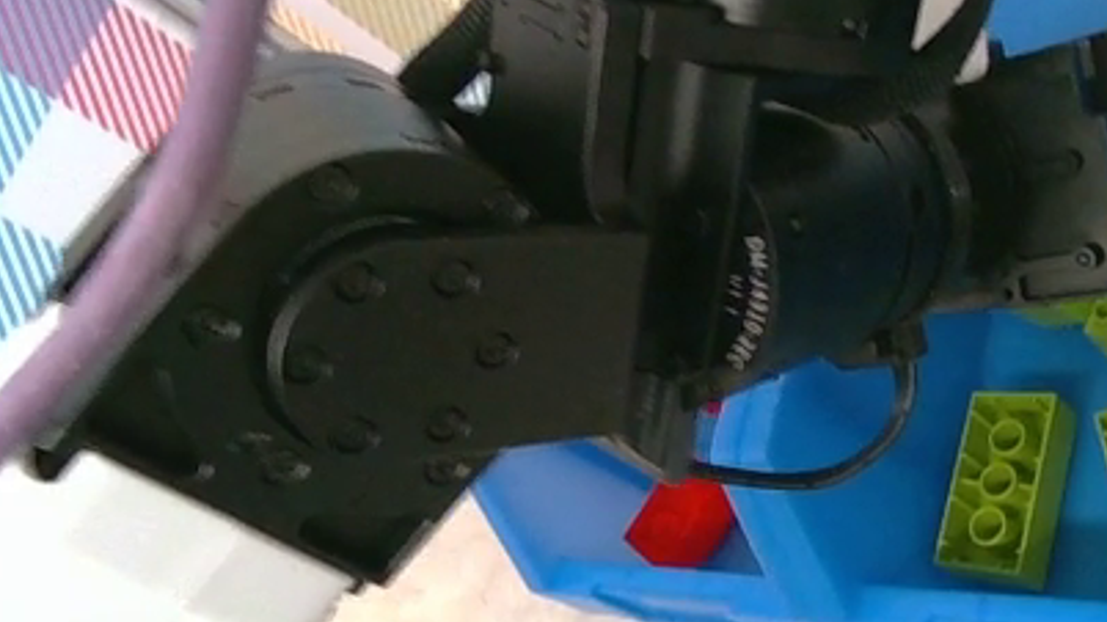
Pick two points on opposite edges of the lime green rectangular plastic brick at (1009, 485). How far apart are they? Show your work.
Actual size ≈ 3.6 cm
Endpoints: (954, 474), (1062, 496)
Size in pixels = √((1062 - 954)² + (496 - 474)²) = 110 px
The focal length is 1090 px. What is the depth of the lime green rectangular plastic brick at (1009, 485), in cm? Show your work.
Distance from the camera = focal length · actual size / size in pixels = 1090 · 3.6 / 110 = 35.7 cm
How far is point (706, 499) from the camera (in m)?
0.44
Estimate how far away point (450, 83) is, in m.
0.20
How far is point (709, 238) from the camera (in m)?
0.18
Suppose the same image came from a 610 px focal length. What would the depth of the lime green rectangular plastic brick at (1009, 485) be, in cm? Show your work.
Distance from the camera = focal length · actual size / size in pixels = 610 · 3.6 / 110 = 20.0 cm
